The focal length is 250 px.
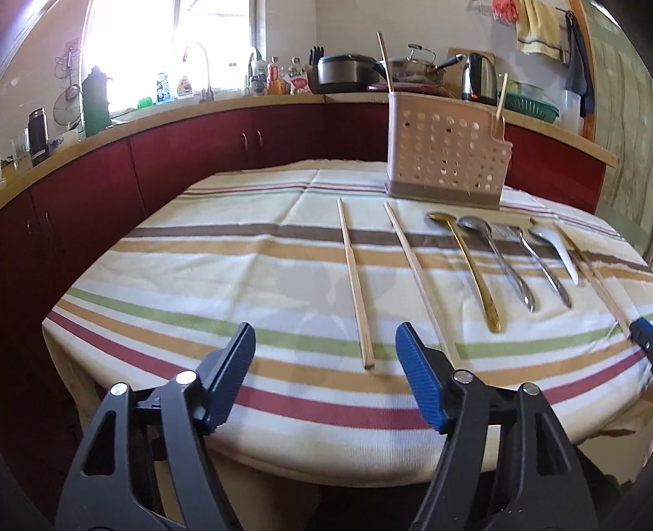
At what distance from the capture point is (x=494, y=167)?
0.278 metres

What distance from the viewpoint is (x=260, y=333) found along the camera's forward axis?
0.150 m

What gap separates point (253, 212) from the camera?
0.302m

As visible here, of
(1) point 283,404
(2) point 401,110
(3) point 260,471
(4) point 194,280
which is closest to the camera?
(3) point 260,471

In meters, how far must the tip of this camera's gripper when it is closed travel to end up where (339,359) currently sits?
0.021

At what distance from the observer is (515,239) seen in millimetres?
237

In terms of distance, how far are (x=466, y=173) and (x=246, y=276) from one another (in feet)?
1.005

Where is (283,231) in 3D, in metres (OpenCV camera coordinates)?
(-0.044, -0.033, 0.256)

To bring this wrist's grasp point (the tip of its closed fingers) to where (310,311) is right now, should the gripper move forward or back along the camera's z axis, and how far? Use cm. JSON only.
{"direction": "forward", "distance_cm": 3.4}

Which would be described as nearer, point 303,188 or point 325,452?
point 325,452

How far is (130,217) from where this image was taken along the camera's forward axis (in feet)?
1.774

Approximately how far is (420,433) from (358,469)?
0.034 meters

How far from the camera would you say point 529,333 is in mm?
133

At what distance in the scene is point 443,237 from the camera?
24.2 cm

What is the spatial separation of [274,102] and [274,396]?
906mm

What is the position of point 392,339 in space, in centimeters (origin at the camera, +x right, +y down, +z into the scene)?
(4.0, 4.5, 14.4)

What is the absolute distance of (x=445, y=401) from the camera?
0.065m

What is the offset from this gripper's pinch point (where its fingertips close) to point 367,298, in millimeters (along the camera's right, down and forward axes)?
(29, -11, 44)

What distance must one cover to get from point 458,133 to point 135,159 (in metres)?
0.730

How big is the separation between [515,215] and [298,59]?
1.383 metres

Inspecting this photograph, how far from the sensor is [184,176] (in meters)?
0.629

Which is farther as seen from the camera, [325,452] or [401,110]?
[401,110]

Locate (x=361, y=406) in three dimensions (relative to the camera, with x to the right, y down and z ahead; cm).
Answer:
(1.8, 7.1, 11.0)

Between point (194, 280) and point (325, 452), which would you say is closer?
point (325, 452)

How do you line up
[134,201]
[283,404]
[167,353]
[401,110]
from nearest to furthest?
[283,404] → [167,353] → [401,110] → [134,201]

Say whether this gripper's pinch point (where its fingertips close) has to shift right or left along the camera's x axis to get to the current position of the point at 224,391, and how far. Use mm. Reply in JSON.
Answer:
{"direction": "left", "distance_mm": 35}
